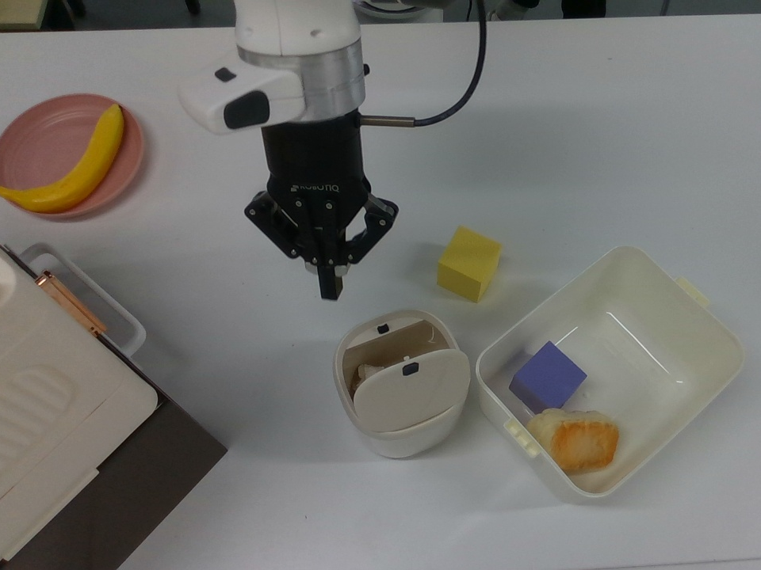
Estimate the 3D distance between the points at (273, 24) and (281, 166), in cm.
10.8
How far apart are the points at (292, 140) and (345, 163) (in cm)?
4.4
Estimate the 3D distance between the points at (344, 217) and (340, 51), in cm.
14.2
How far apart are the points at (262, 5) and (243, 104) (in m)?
0.064
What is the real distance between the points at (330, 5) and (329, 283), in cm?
24.3
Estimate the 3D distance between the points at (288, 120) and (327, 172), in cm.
4.7
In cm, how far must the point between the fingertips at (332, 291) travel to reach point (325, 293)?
1.2
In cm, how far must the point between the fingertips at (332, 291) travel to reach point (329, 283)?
2.0
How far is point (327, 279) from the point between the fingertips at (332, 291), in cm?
2.3
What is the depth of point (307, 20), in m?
0.462
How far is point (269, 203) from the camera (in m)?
0.590
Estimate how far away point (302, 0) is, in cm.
45.3
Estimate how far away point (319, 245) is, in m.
0.602
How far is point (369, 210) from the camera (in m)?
0.578
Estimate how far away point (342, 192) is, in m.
0.564
